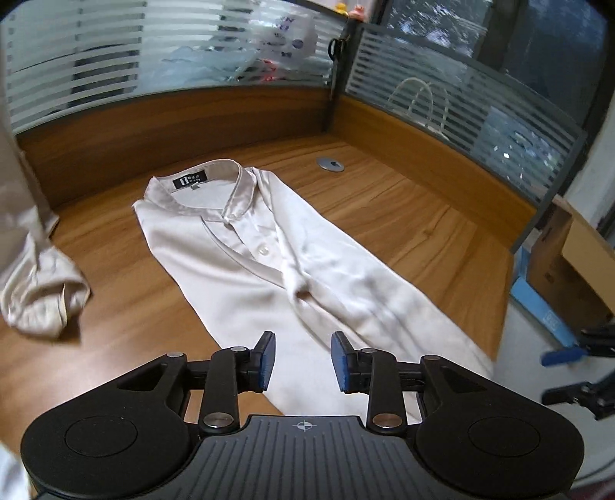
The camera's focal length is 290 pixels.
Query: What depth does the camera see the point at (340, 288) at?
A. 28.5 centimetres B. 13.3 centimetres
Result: A
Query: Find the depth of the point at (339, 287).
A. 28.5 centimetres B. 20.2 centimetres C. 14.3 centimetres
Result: A
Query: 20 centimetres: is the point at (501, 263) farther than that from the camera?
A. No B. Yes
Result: B
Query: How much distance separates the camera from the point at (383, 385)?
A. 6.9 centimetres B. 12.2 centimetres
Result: A
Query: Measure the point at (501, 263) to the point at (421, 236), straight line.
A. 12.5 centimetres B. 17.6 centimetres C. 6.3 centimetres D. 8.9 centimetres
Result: B
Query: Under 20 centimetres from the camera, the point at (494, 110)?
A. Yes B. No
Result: B
